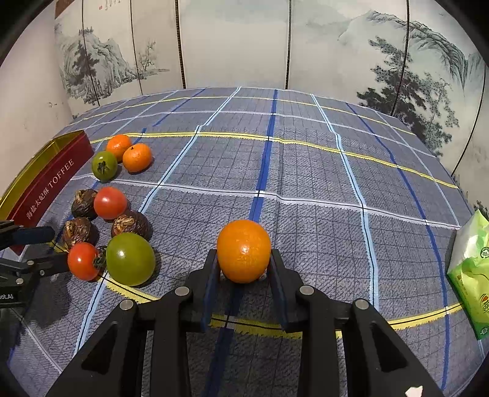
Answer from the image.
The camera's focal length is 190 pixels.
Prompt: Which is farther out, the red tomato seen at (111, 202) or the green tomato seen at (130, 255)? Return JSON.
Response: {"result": "red tomato"}

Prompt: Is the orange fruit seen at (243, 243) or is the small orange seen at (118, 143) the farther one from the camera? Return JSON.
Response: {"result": "small orange"}

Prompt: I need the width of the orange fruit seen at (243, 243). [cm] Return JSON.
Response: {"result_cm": 3.0}

